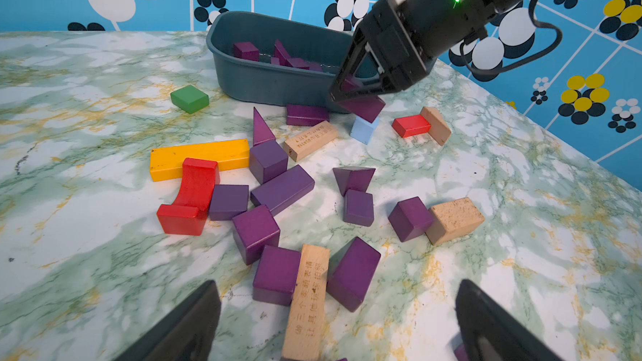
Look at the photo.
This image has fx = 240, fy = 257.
<question>From the camera's view, does the small purple brick at 279,264 add to the count of things on the gripper's left side?
a. yes b. no</question>
<answer>a.</answer>
<question>Working up from the photo's lower edge, would the yellow bar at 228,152 be met later than the small purple brick at 279,264?
a. no b. yes</question>
<answer>b.</answer>
